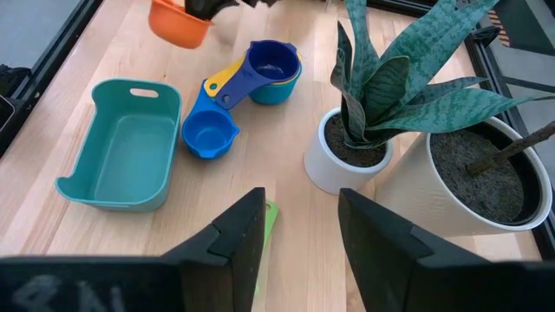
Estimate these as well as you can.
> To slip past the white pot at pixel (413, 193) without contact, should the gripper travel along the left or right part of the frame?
left
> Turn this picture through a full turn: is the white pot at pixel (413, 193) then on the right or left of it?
right
